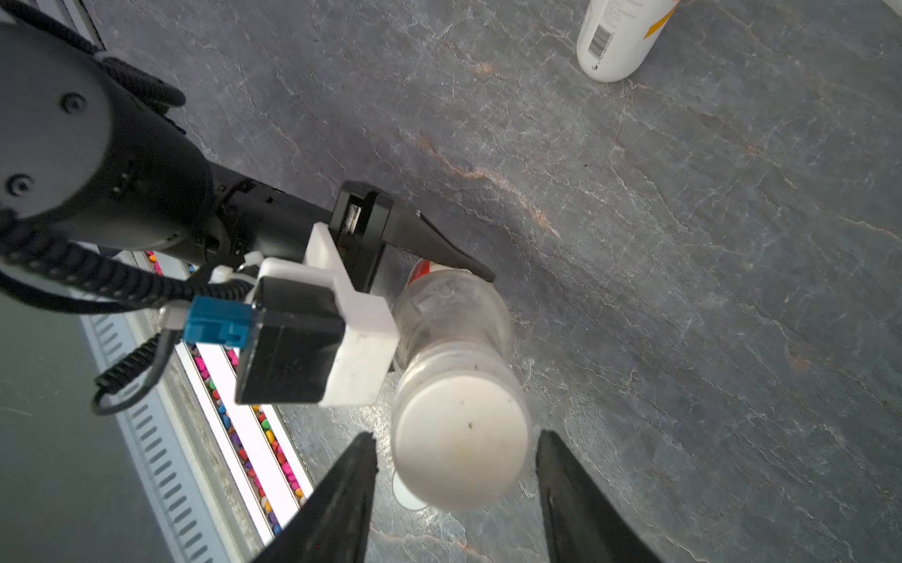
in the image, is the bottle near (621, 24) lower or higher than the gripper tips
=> higher
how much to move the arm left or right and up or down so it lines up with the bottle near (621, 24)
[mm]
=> 134mm to the right, 143mm up
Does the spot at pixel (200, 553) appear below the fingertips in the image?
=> yes
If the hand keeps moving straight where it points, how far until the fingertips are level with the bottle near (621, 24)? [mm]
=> 253mm
